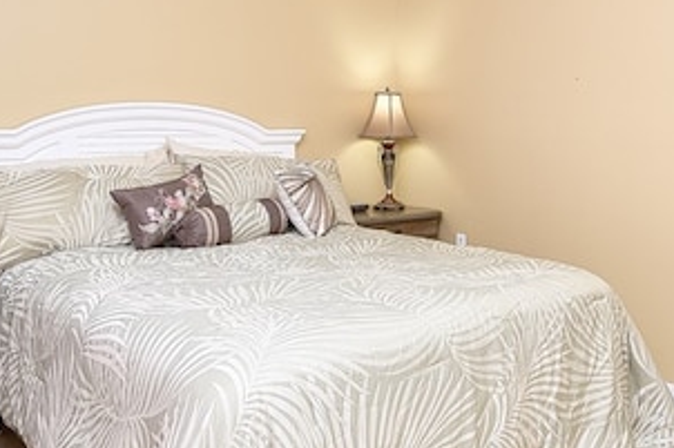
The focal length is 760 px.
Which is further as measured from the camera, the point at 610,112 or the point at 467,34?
the point at 467,34

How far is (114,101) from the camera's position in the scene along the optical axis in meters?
3.50

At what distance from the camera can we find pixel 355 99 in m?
4.33

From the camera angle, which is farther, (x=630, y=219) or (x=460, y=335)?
(x=630, y=219)

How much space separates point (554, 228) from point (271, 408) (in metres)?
2.31

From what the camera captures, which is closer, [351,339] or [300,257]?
[351,339]

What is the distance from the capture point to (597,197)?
3.42m

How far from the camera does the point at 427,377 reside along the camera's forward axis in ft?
6.34

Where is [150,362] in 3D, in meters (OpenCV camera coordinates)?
(-0.43, 0.31, 1.88)

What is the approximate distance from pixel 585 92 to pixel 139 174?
79.0 inches

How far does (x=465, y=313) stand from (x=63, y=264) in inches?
55.4

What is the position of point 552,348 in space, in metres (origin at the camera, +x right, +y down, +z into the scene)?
(0.63, 0.36, 2.21)

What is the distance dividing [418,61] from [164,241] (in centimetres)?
200

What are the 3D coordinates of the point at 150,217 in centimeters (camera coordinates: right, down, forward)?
(-69, -4, 294)

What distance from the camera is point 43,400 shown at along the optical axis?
7.83 feet

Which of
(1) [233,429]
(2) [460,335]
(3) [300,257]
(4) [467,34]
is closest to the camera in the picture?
(1) [233,429]

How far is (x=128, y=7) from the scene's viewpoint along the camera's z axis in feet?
11.4

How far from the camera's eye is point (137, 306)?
84.9 inches

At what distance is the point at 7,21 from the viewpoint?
3.20 m

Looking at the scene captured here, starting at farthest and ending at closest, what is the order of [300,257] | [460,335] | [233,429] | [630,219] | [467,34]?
[467,34] > [630,219] > [300,257] > [460,335] > [233,429]

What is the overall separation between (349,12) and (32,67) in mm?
1731

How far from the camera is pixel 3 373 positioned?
271cm

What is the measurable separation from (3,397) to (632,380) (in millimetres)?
2056
